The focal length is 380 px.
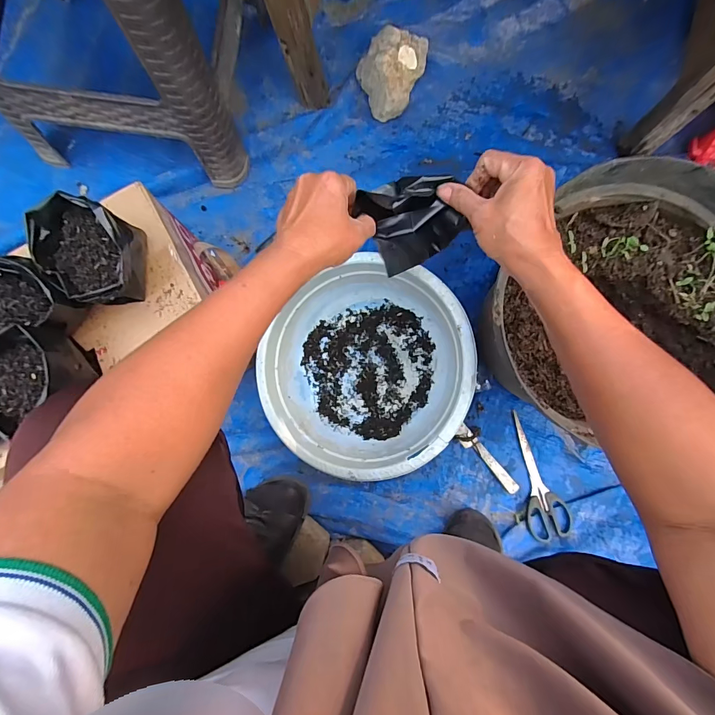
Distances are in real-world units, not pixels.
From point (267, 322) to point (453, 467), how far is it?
44.1cm

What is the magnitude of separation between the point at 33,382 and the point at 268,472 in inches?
12.97

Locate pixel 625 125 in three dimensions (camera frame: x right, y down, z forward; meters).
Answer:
(0.466, -0.403, 0.661)

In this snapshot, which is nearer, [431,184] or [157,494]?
[157,494]

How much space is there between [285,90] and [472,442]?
2.345 ft

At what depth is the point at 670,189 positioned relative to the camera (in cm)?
45.6

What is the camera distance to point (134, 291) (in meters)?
0.462

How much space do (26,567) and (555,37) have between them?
0.982 meters

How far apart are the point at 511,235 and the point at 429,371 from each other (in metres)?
0.324

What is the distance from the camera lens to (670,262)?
47.6 cm

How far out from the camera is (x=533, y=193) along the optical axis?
0.294 meters

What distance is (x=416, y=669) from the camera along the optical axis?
0.180 metres

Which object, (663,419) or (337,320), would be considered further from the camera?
(337,320)

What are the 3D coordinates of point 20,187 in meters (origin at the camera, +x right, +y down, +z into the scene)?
(-0.612, -0.309, 0.691)

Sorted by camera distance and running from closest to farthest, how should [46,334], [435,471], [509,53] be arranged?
[46,334] < [435,471] < [509,53]

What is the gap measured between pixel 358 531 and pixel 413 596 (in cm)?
38.0

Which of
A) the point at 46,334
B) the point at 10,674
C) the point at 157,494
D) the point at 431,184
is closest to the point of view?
the point at 10,674

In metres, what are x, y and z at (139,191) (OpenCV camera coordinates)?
(-0.284, -0.216, 0.496)

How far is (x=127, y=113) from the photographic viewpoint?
535mm

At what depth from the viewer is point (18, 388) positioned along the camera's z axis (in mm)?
413

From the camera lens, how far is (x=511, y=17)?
687 millimetres

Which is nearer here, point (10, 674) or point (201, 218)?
point (10, 674)

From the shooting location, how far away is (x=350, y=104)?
0.682 metres
